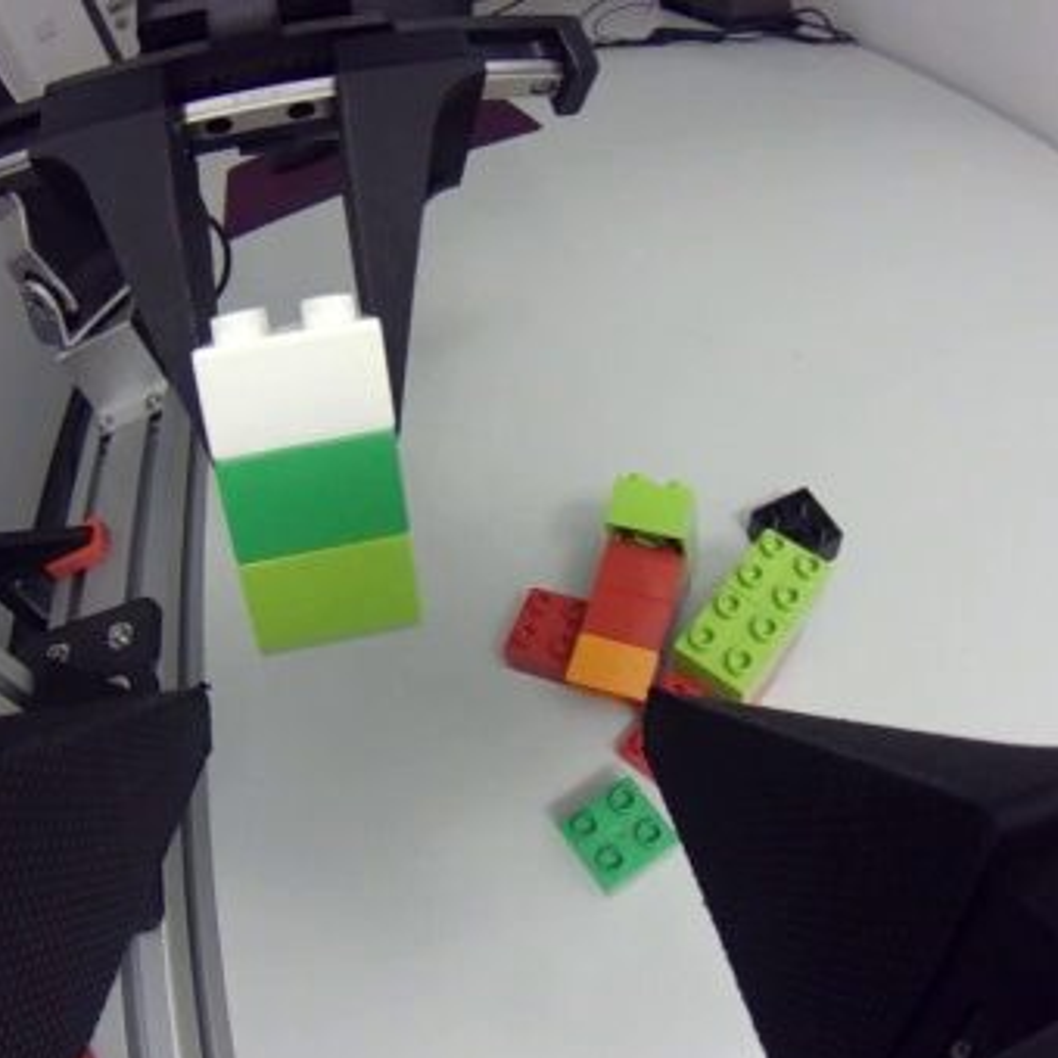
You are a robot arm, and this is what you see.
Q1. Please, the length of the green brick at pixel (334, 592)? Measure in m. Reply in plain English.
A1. The estimated length of the green brick at pixel (334, 592) is 0.030 metres.

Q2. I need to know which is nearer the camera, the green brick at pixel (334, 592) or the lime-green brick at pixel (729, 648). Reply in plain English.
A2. In the comparison between the green brick at pixel (334, 592) and the lime-green brick at pixel (729, 648), the closer to the camera is the green brick.

